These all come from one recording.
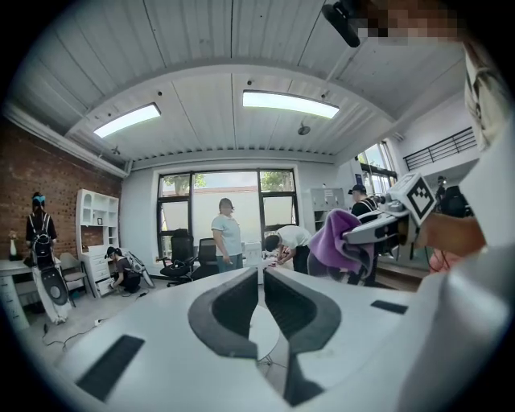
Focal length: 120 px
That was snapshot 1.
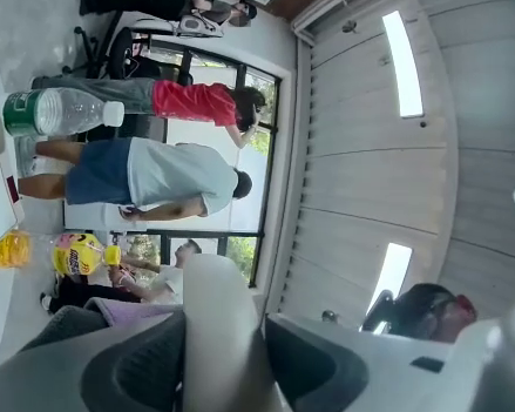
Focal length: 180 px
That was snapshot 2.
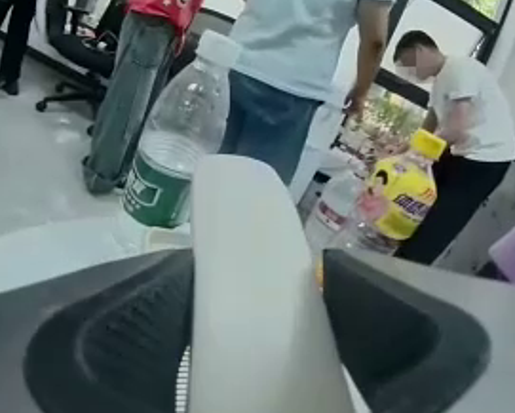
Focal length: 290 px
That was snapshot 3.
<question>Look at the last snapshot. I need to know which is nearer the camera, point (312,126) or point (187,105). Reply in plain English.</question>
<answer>Point (312,126) and point (187,105) differ in depth, and the closer of them is point (187,105).</answer>
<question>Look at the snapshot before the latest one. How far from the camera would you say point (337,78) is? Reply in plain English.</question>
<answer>The range from the camera to point (337,78) is 7.4 ft.</answer>
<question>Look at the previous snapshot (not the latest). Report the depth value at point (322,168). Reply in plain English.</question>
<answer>The depth of point (322,168) is 8.1 ft.</answer>
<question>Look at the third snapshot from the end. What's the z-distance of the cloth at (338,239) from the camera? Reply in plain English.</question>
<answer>The cloth at (338,239) sits 0.6 ft from the camera.</answer>
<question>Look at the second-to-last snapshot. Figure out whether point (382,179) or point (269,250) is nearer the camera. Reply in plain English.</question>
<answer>Between point (269,250) and point (382,179), the one that comes first in depth is point (382,179).</answer>
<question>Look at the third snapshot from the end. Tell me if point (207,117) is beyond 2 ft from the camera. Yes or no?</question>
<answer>yes</answer>
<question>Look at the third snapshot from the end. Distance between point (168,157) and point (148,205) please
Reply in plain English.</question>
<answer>The estimated distance from point (148,205) to point (168,157) is 4.1 ft.</answer>
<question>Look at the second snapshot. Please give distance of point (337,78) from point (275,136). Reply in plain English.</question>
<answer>Taking depth into account, point (337,78) and point (275,136) are 4.2 ft apart.</answer>
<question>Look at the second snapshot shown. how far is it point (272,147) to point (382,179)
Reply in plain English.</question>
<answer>The distance of point (272,147) from point (382,179) is about 5.7 ft.</answer>
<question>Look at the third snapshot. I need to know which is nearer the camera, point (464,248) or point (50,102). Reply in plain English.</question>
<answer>The nearer to the camera, of point (464,248) and point (50,102), is point (50,102).</answer>
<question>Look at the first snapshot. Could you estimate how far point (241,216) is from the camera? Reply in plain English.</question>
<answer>Along the camera's viewing axis, point (241,216) is 9.7 ft out.</answer>
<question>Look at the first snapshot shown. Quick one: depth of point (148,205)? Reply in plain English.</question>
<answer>Point (148,205) is at a depth of 7.7 ft.</answer>
